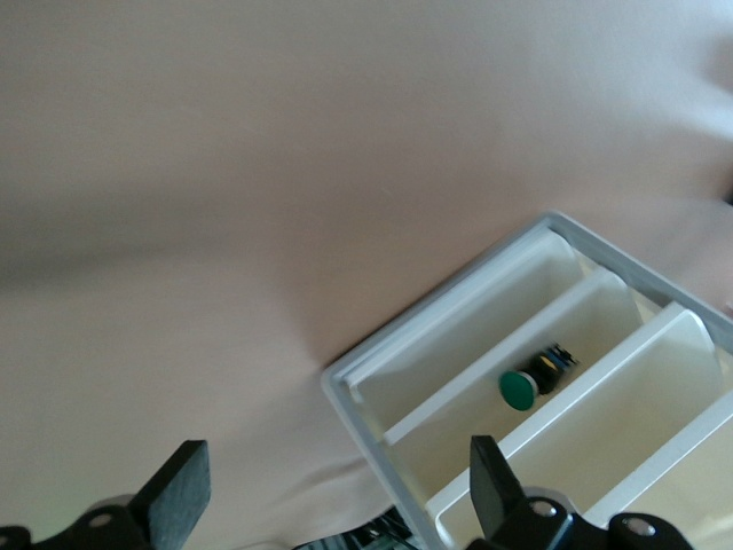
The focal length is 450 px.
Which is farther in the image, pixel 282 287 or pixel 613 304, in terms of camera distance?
pixel 613 304

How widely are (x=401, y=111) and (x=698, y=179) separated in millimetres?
516

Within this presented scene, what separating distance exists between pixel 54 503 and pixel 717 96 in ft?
2.43

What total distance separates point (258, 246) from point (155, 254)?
0.06m

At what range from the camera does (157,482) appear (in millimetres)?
121

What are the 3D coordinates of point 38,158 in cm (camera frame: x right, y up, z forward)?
(-15.2, 5.6, 20.2)

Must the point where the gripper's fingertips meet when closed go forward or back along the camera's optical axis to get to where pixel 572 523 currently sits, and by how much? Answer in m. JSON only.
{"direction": "back", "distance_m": 0.064}

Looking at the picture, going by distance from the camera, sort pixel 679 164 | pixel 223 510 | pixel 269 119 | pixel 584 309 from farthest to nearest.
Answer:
1. pixel 679 164
2. pixel 223 510
3. pixel 584 309
4. pixel 269 119

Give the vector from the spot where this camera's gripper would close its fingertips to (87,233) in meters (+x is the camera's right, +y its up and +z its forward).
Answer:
(-0.139, 0.087, 0.069)

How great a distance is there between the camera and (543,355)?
0.44 m

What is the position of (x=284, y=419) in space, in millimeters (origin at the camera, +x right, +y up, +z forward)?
(-85, -139, 441)

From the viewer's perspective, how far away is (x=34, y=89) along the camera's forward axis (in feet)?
0.61

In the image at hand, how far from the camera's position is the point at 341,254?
339 mm

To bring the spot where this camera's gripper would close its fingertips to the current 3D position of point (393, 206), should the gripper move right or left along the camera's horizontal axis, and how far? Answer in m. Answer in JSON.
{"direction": "right", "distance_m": 0.028}

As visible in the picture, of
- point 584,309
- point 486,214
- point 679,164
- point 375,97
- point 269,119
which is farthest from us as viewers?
point 679,164

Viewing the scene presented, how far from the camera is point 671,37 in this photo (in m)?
0.38

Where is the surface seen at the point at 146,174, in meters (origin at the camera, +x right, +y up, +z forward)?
(-0.117, 0.055, 0.230)

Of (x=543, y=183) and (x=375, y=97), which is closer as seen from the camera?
(x=375, y=97)

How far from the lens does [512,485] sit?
11.7cm

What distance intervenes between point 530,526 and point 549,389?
1.201ft

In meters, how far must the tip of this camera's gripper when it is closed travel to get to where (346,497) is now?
0.57

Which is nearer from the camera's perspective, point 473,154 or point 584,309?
point 473,154

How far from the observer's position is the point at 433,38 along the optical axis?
26.5 cm

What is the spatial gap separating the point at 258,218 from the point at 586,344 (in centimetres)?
36.3

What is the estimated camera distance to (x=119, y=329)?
280 millimetres

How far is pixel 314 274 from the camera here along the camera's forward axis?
337 mm

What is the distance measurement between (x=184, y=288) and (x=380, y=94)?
17.4 centimetres
